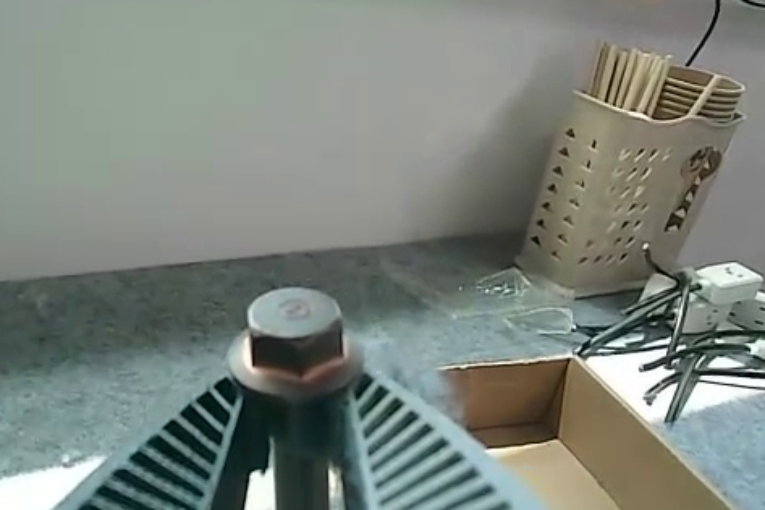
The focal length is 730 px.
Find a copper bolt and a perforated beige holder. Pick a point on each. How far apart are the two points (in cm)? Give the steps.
Copper bolt: pixel (298, 433), depth ~ 11.6 cm
Perforated beige holder: pixel (617, 182), depth ~ 57.7 cm
Difference across the image ~ 25.6 cm
Depth difference = 57.7 - 11.6 = 46.1 cm
Distance = sqrt(difference across the image**2 + depth difference**2) = sqrt(25.6**2 + 46.1**2) = 52.7 cm
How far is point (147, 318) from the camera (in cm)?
47.6
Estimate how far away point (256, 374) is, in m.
0.118
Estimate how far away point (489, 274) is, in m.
0.624
